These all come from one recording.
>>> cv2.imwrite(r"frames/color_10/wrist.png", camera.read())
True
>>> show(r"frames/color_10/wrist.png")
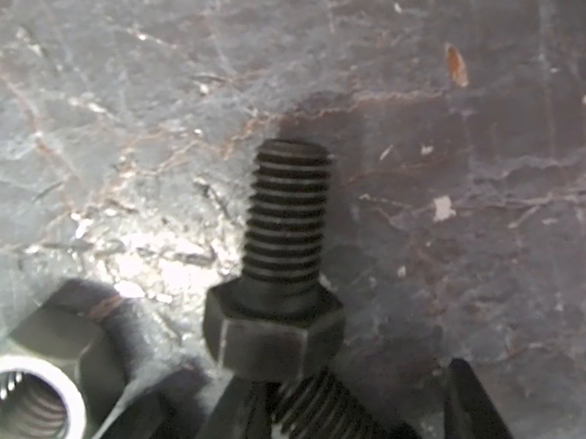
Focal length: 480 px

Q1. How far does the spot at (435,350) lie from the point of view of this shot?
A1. 99 mm.

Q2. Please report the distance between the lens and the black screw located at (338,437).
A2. 91 mm.

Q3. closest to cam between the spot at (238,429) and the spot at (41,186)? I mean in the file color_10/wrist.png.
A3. The spot at (238,429).

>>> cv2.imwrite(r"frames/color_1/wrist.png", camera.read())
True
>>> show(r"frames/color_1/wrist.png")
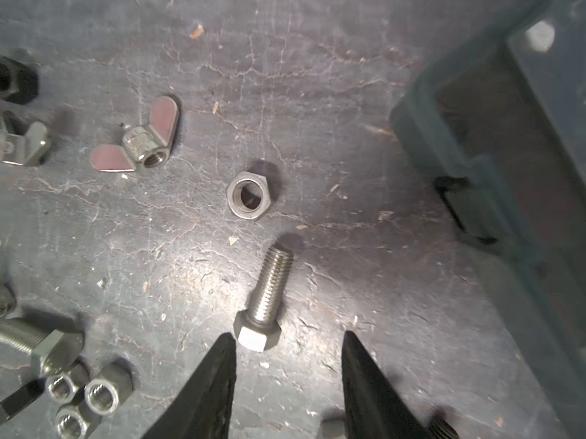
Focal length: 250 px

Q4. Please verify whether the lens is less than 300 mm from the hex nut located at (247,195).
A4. Yes.

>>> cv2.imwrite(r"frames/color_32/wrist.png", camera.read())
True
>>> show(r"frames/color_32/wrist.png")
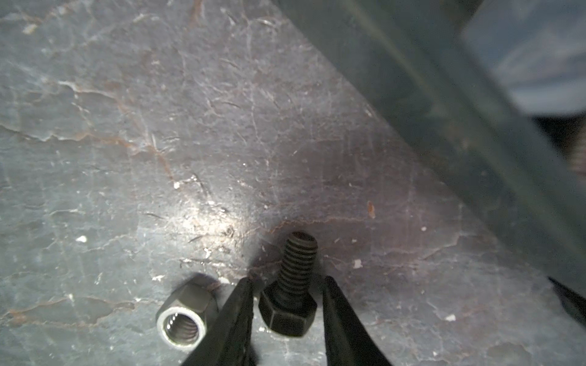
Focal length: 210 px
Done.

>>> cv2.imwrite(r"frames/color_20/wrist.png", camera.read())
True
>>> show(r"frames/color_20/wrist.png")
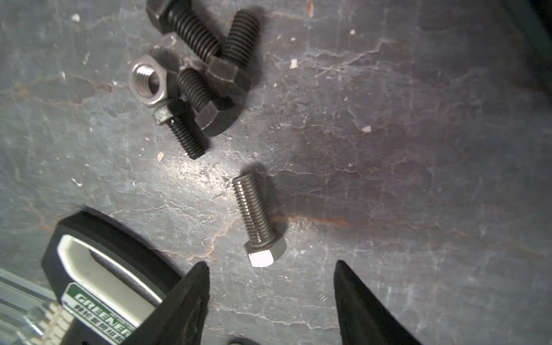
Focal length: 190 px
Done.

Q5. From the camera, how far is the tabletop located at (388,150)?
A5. 109 mm.

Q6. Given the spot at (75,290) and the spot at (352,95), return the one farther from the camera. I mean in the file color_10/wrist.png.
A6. The spot at (75,290).

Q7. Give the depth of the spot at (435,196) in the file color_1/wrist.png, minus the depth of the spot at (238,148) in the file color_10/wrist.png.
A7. 43 mm.

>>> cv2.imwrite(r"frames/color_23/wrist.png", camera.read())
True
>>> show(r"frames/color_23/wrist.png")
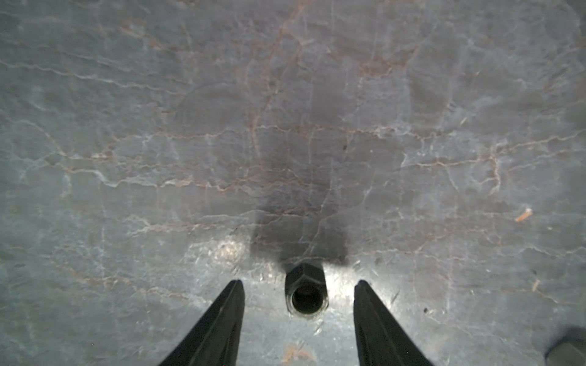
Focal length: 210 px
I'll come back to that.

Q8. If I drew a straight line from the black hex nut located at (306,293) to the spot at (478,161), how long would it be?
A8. 104 mm.

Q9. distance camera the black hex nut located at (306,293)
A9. 103 mm.

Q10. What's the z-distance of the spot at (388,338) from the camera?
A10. 63 mm.

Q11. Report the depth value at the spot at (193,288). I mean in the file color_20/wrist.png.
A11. 83 mm.

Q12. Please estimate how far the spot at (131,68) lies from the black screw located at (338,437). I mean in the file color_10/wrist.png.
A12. 72 mm.

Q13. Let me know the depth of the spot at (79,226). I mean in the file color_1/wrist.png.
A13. 158 mm.

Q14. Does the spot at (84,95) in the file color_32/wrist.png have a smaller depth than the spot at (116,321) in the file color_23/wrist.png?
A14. Yes.

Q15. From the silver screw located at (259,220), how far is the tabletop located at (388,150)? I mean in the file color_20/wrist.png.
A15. 83 mm.

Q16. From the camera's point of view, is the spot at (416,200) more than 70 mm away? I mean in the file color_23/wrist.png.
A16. Yes.

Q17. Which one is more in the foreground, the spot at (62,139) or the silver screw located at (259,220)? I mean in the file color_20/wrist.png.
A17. The silver screw located at (259,220).

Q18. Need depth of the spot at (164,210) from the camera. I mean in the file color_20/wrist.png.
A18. 140 mm.

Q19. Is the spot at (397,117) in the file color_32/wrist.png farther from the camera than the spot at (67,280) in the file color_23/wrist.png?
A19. No.

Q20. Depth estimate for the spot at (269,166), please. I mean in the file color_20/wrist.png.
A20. 121 mm.

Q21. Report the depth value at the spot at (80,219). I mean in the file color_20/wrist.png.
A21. 144 mm.

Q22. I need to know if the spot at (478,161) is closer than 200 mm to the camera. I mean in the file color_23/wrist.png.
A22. Yes.

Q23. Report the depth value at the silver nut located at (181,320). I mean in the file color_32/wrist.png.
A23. 96 mm.

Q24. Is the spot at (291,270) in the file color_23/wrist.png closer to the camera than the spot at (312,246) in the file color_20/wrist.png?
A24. Yes.

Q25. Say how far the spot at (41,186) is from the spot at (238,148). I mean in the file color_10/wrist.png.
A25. 39 mm.

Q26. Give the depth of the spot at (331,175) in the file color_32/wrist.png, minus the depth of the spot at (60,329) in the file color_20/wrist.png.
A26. -87 mm.

